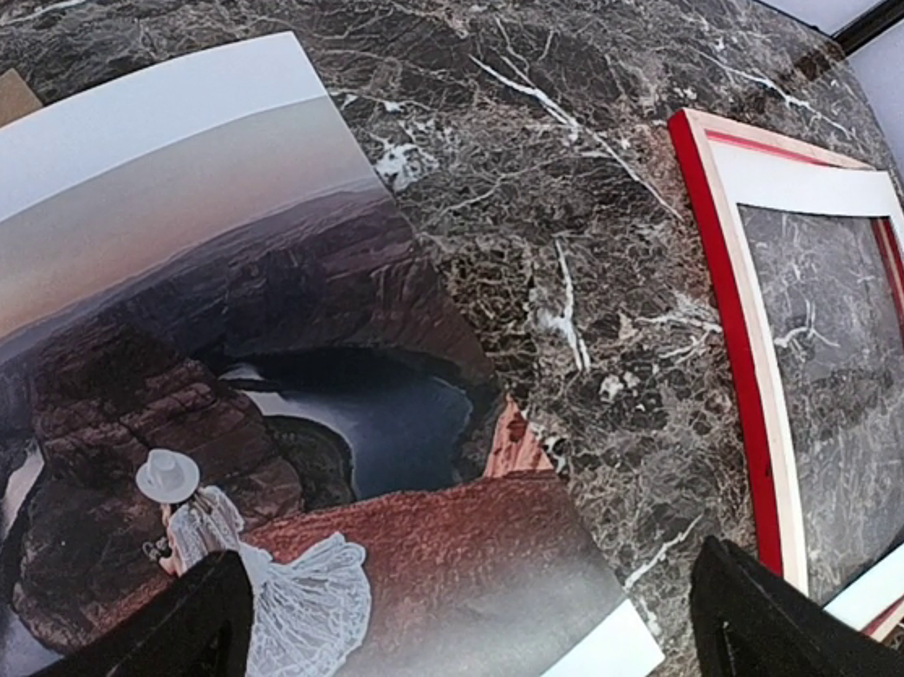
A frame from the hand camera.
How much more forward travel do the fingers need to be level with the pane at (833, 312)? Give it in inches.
about 11.6 in
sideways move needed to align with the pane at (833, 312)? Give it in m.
right by 0.309 m
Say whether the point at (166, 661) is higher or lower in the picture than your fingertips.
lower
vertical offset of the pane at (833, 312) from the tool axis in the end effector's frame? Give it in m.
down by 0.092 m
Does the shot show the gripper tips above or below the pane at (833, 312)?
below
